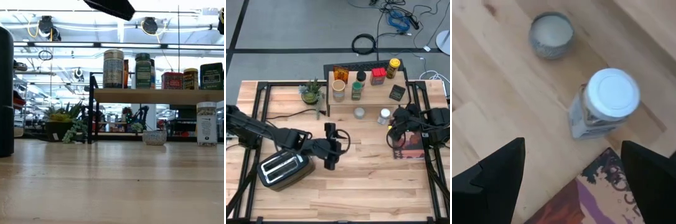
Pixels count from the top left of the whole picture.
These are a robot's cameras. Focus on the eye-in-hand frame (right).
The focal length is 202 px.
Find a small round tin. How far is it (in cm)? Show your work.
Position in the image: (551, 34)
Edge pixels: (528, 35), (574, 35)
Span in pixels = 574 - 528 = 46 px
Real span ≈ 6.1 cm
Distance from the camera = focal length · real span / span in pixels = 202 · 6.1 / 46 = 26.8 cm
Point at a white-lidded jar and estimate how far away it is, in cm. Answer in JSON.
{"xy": [604, 103], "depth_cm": 16.3}
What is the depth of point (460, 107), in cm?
26.1
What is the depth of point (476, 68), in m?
0.28
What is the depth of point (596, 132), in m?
0.22
